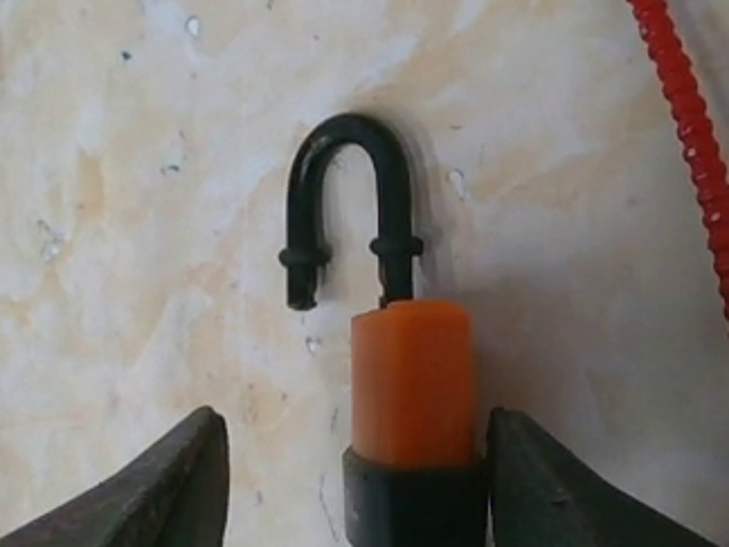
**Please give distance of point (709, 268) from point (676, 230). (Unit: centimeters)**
Just about 0.9 centimeters.

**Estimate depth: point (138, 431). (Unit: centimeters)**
About 23.9 centimeters from the camera.

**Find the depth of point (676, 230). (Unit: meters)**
Somewhere near 0.148 meters.

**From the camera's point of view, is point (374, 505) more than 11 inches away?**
No

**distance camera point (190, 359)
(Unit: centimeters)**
It's roughly 22.5 centimeters from the lens.

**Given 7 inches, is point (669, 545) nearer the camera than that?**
Yes

